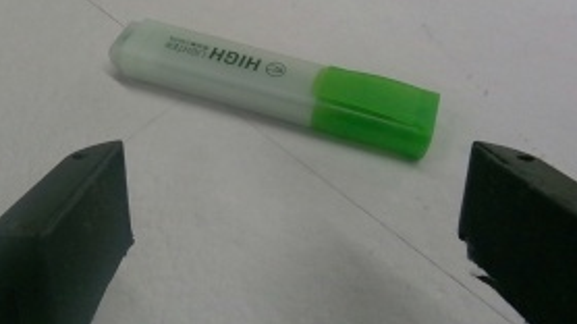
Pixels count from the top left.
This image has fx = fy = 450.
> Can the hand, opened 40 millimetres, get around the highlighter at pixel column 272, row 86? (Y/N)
Y
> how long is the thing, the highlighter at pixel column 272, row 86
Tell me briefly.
118 millimetres.
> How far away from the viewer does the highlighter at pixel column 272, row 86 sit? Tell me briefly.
155 millimetres, roughly.
